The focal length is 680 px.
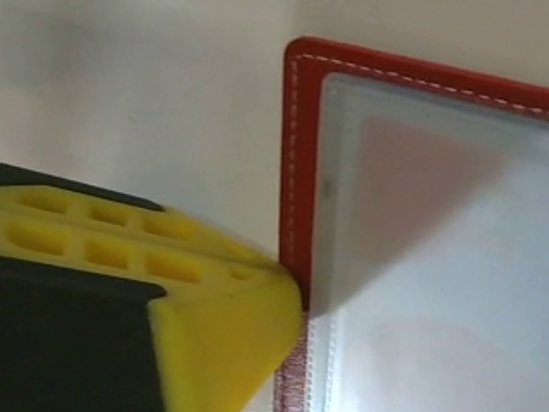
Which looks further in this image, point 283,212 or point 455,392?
point 283,212

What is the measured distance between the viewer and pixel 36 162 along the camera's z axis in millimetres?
235

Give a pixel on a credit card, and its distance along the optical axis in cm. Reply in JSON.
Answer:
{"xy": [472, 304], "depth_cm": 10.7}

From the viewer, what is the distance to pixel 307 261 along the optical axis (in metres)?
0.138

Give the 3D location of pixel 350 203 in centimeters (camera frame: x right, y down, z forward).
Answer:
(1.4, 0.0, 12.4)

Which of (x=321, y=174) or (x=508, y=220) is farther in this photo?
(x=321, y=174)

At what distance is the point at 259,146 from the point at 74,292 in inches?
2.31

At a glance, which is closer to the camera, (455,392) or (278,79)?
(455,392)

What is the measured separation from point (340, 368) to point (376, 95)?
0.056m

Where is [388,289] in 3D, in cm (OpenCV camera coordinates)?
(2.1, 1.5, 12.0)

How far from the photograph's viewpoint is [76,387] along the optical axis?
0.364ft

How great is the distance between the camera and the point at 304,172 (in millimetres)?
134

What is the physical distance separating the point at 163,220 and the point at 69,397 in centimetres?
4.7

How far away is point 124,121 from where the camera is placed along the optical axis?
0.189m

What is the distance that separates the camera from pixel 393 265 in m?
0.118

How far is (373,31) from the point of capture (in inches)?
4.77

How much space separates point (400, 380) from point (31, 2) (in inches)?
6.09

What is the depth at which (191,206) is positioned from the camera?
0.579 feet
